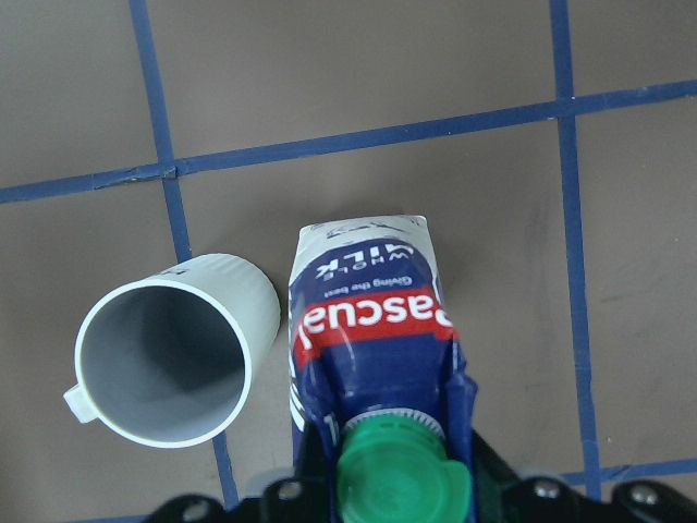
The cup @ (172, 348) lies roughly 201 mm from the fingertips.
